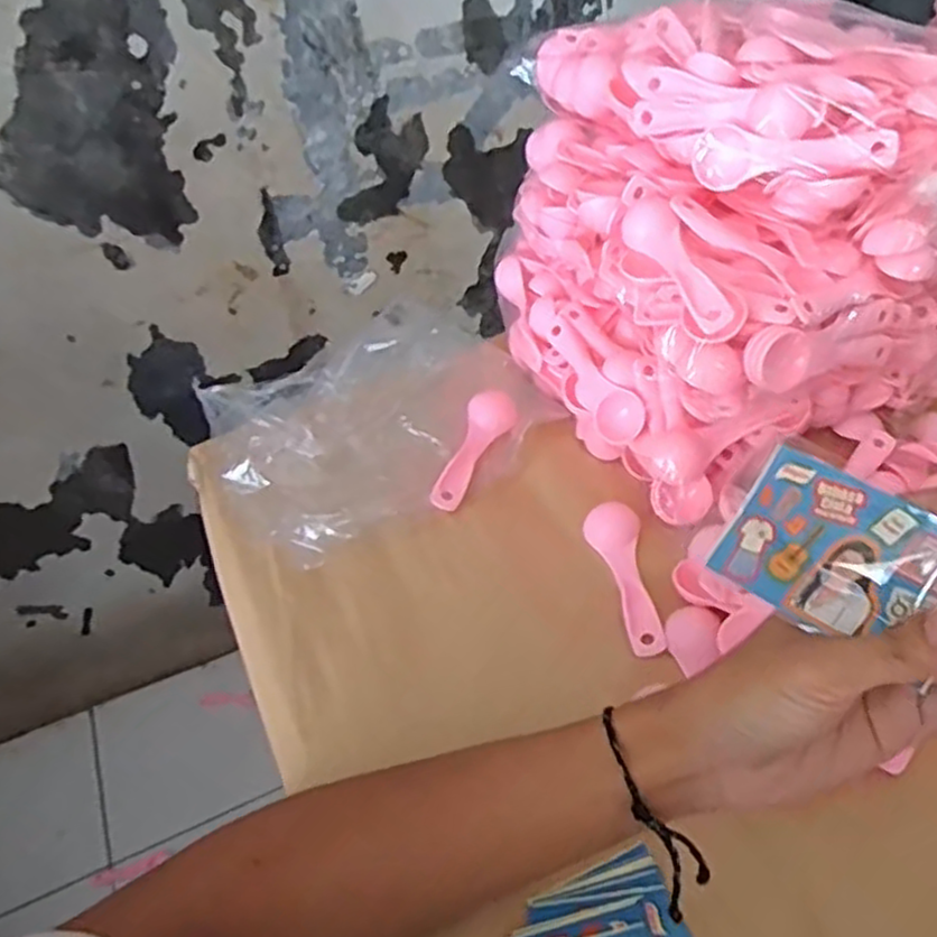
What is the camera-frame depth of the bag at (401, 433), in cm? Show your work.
Opposite edges: (226, 492), (520, 369)
True span across the line of sight ~ 23.1 cm
Span in pixels = sqrt((520 - 226)**2 + (492 - 369)**2) = 319 px
Focal length ~ 780 px
Depth = focal length * true span / span in pixels = 780 * 23.1 / 319 = 56.5 cm
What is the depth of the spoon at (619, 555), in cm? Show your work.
Opposite edges: (601, 504), (664, 652)
True span across the line of sight ~ 9.9 cm
Span in pixels = sqrt((664 - 601)**2 + (652 - 504)**2) = 161 px
Depth = focal length * true span / span in pixels = 780 * 9.9 / 161 = 48.0 cm
